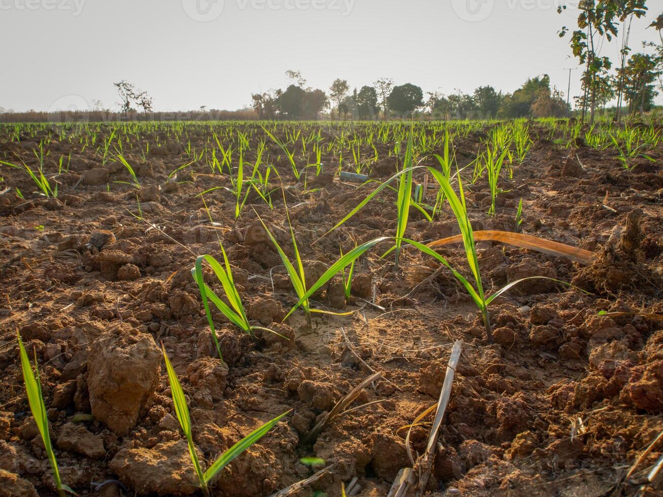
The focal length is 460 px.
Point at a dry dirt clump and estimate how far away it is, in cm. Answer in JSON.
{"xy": [121, 378], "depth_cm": 55.0}
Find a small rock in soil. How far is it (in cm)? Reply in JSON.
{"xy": [80, 440], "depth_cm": 53.5}
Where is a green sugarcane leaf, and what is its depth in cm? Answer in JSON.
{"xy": [241, 447], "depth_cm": 47.3}
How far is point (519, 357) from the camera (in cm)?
72.6
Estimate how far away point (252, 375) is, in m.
0.692
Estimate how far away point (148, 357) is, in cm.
57.4
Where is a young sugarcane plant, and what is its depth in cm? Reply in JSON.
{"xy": [427, 249], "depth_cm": 72.2}
